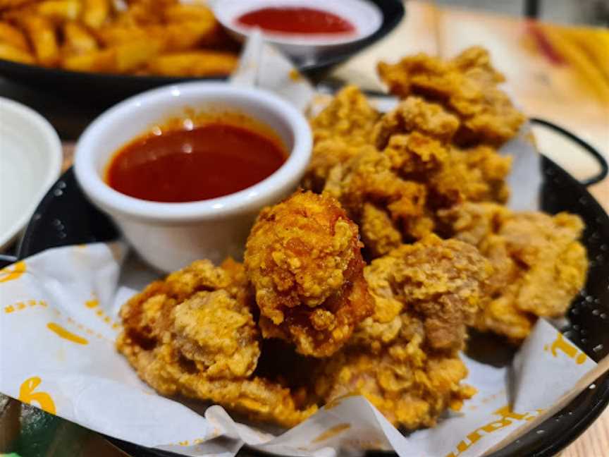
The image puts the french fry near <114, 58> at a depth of 353 millimetres.
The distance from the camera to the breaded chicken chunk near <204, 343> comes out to 222 millimetres.
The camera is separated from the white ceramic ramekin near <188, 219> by 258 millimetres.
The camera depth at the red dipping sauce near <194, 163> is 292 millimetres.
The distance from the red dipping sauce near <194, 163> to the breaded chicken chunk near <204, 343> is 89 millimetres.
